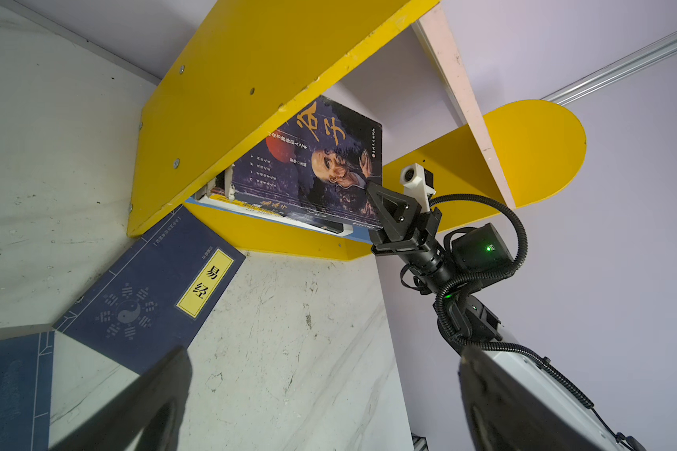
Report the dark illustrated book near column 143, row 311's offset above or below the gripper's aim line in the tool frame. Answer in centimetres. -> 16.7 centimetres down.
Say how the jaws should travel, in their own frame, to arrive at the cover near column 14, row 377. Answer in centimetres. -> 27.9 centimetres to the left, 14.5 centimetres down, 9.4 centimetres forward.
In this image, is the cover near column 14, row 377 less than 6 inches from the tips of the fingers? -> No.
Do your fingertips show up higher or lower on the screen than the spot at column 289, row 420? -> Higher.
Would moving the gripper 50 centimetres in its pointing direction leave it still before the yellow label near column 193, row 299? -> No.
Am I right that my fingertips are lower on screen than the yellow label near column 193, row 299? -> Yes.
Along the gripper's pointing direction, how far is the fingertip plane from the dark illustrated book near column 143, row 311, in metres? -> About 0.187 metres.
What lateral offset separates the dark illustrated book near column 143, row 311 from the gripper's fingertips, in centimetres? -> 22.7 centimetres to the left.
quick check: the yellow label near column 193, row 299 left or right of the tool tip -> Left.
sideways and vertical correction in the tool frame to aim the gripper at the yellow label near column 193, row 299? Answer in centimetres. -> 18.6 centimetres to the left, 18.7 centimetres down.
